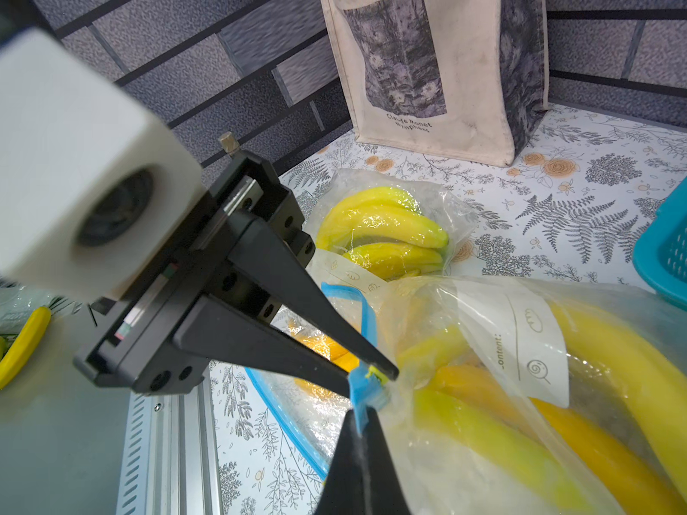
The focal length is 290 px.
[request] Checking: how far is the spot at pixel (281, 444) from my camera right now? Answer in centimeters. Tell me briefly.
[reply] The depth is 32.1 centimeters.
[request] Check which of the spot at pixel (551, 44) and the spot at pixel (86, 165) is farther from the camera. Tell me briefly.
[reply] The spot at pixel (551, 44) is more distant.
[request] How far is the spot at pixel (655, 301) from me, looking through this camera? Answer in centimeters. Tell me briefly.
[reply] Estimated at 19.4 centimeters.
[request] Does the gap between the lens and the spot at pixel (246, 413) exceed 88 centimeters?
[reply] No.
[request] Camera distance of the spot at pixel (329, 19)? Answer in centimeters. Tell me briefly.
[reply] The camera is 50.1 centimeters from the spot at pixel (329, 19).
